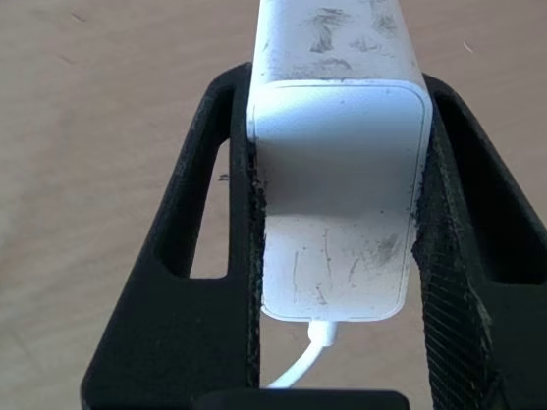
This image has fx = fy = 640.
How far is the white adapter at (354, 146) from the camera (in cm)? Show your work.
True size ≈ 2.8 cm
Edges: (254, 146), (427, 146)
Size in the image = 427 − 254 = 173 px
Depth = focal length × true size ÷ size in the image = 640 × 2.8 ÷ 173 = 10.4 cm
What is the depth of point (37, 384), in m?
0.241
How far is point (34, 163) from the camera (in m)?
0.255
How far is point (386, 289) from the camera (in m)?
0.122
